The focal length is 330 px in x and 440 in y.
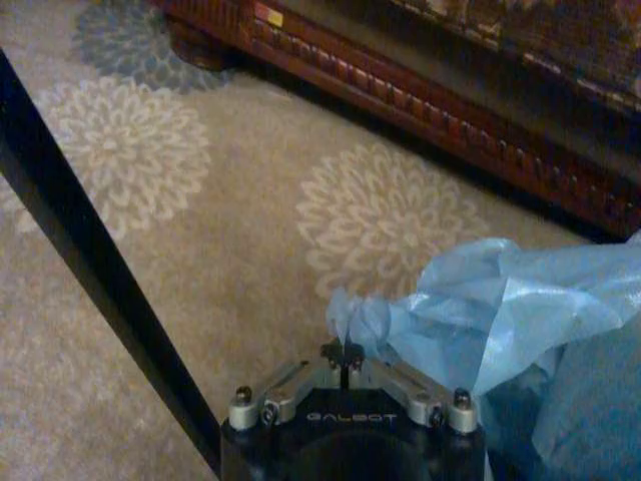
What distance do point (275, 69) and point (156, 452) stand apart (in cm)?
69.0

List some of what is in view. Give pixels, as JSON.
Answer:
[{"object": "garbage bag", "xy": [501, 311]}]

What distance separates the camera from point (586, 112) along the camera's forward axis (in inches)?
23.64

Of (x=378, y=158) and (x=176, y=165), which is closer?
(x=176, y=165)

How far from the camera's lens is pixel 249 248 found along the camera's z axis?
0.530 meters

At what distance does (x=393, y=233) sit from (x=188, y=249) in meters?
0.369

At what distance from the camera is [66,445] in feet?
1.096

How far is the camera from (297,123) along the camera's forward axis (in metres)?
0.737

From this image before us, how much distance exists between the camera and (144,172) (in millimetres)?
550

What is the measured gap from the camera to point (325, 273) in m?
0.545

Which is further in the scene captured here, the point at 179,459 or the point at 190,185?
the point at 190,185

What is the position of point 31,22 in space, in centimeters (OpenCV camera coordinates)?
(-60.0, -34.0, 66.6)

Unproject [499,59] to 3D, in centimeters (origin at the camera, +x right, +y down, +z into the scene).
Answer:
(31.6, -25.1, 58.8)

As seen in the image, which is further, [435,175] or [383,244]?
[435,175]

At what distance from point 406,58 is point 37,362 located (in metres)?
0.662

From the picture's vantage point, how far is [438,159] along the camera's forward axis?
0.811 meters

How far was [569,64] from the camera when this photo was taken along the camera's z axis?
1.600 feet

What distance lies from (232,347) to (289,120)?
17.08 inches
